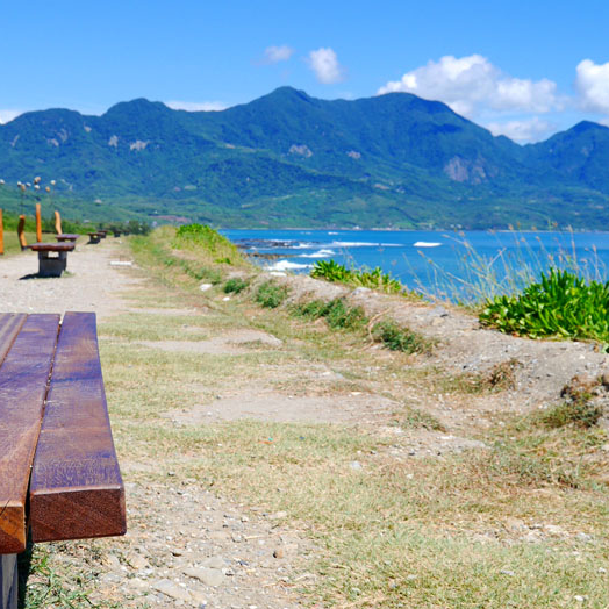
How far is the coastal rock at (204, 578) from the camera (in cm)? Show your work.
Edges: (183, 572), (224, 579)
True size ≈ 15.8 cm
Size in the image = √((224 - 183)² + (579 - 572)²) = 42 px
Focal length ≈ 740 px
Distance = focal length · true size / size in the image = 740 · 15.8 / 42 = 278.4 cm
